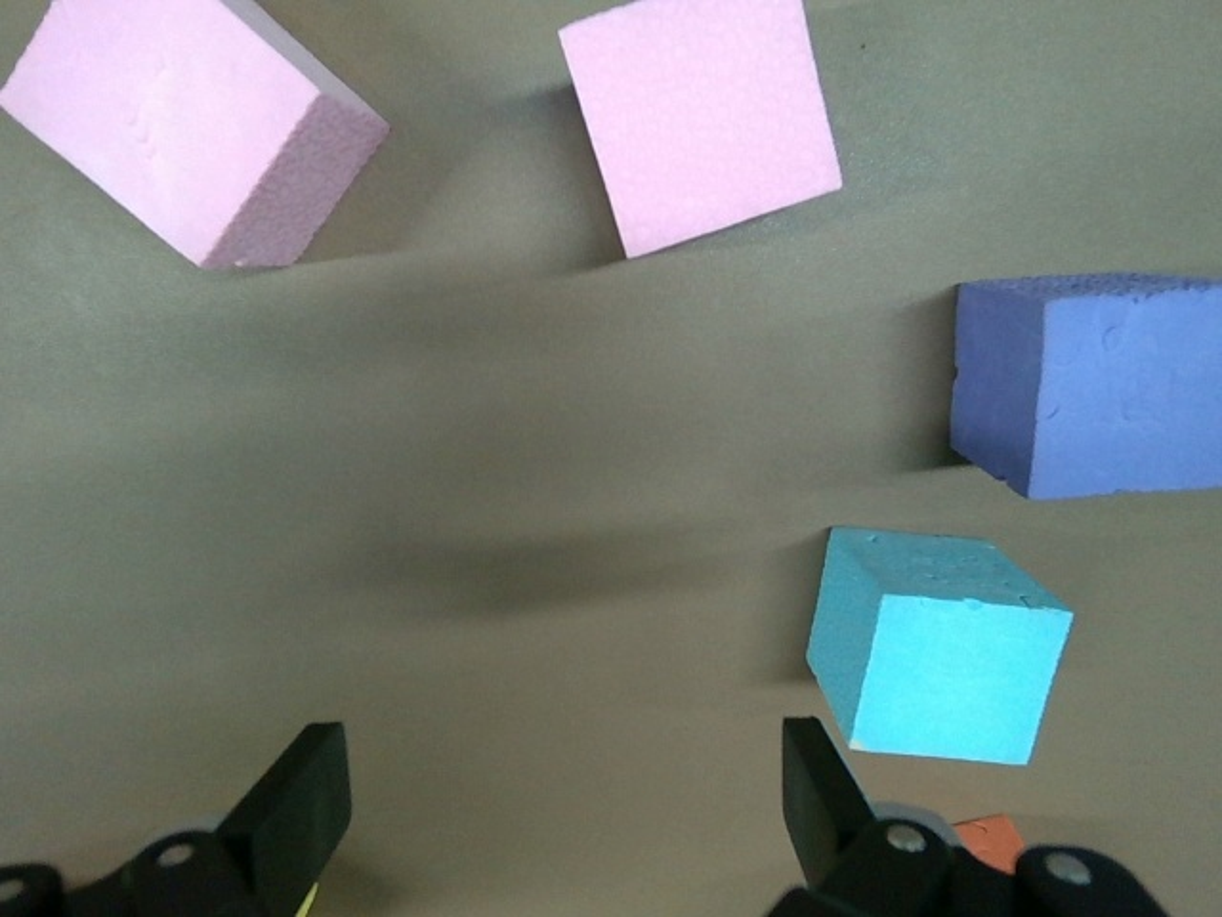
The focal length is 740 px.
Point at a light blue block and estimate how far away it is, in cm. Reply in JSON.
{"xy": [936, 648], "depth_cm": 23.4}
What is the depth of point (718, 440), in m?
0.275
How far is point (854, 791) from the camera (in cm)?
11.9
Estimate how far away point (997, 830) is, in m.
0.317
